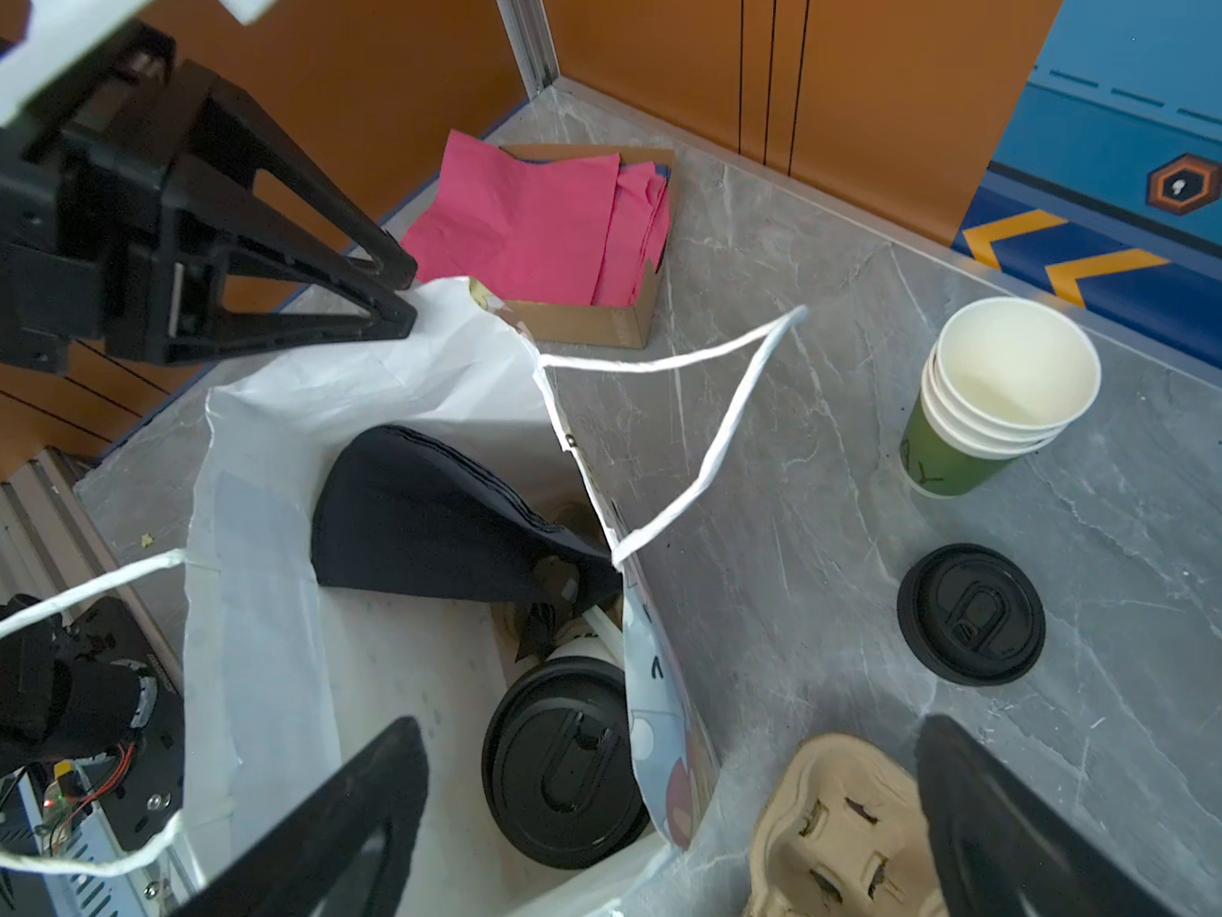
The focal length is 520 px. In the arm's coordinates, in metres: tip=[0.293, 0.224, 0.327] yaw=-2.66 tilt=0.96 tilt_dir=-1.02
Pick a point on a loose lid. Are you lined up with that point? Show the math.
Loose lid: pixel (972, 615)
Where the gripper would land, going straight down: (719, 750)
Offset right in the image ≈ 0.175 m
Offset up in the image ≈ 0.076 m
Image right, in the arm's axes = (cos(yaw), sin(yaw)) = (cos(-2.66), sin(-2.66)) = (-0.886, -0.463)
Image up, in the arm's axes = (-sin(yaw), cos(yaw)) = (0.463, -0.886)
Move = offset right × image right + offset up × image up = 0.175 × (-0.886, -0.463) + 0.076 × (0.463, -0.886) = (-0.120, -0.148) m
Goal = tip + move = (0.293, 0.224) + (-0.120, -0.148) = (0.173, 0.076) m
Distance to move = √((-0.120)² + (-0.148)²) = 0.191 m
Lined up (within 0.02 m)? 0.191 ≥ 0.02, so no
